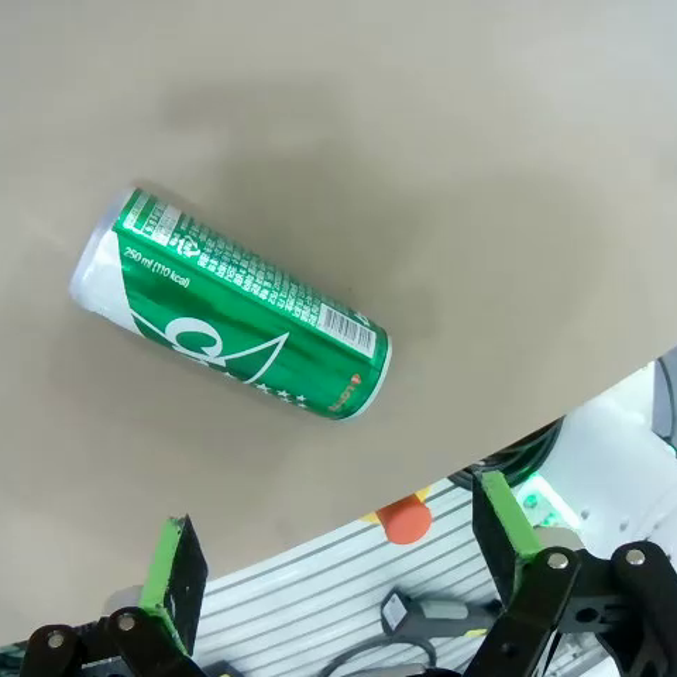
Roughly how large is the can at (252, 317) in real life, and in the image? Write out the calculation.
Real size ≈ 12.5 cm
Endpoints: (91, 237), (381, 382)
Size in the image = √((381 − 91)² + (382 − 237)²) = 324 px
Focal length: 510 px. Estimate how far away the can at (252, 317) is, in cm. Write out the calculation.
Depth = focal length × real size ÷ size in the image = 510 × 12.5 ÷ 324 = 19.7 cm
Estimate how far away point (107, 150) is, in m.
0.189
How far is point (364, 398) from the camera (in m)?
0.206
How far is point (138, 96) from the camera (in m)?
0.185
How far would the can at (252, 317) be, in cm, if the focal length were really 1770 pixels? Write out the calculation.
Depth = focal length × real size ÷ size in the image = 1770 × 12.5 ÷ 324 = 68.3 cm
